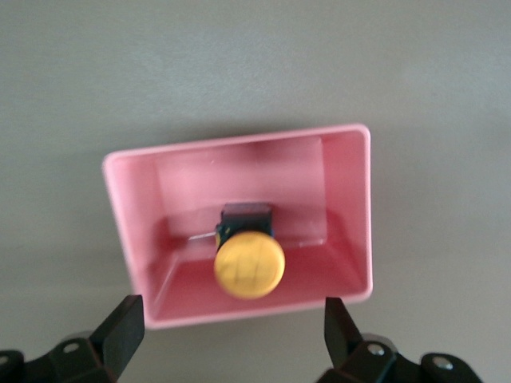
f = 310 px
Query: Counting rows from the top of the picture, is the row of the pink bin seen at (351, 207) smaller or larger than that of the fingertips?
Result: smaller
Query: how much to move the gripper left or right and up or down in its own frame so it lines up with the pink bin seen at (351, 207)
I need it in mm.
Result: 73mm to the right, then 45mm up
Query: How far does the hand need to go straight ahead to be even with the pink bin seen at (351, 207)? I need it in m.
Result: ~0.044m
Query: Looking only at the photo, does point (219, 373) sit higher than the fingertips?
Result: no
